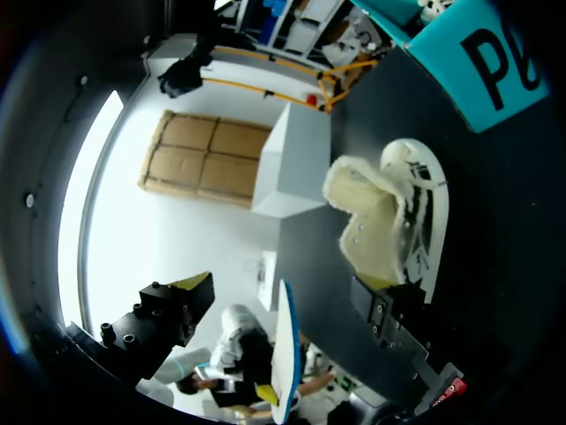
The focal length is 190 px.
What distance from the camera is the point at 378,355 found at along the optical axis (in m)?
0.202

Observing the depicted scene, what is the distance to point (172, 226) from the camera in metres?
1.399

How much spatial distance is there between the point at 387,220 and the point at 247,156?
4.911 feet

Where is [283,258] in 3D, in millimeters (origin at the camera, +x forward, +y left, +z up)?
(719, 1, -187)

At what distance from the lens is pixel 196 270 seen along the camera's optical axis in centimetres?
140.1

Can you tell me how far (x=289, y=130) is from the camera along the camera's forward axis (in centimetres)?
47.2

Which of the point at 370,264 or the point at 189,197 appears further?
the point at 189,197

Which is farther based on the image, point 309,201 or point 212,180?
point 212,180

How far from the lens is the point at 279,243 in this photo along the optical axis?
79.2cm

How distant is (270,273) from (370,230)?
1.202 m

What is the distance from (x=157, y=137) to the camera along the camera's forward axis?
1.377 metres

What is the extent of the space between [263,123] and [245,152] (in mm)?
466

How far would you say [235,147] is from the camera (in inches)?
61.38

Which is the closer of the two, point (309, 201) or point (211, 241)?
point (309, 201)

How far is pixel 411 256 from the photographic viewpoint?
0.155 metres

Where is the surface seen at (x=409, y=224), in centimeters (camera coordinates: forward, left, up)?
(15.6, -12.5, -1.4)

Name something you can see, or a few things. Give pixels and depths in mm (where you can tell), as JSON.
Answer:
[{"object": "insole", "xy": [285, 350]}, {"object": "shoe", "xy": [416, 222], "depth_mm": 159}]

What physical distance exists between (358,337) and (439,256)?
0.204 m
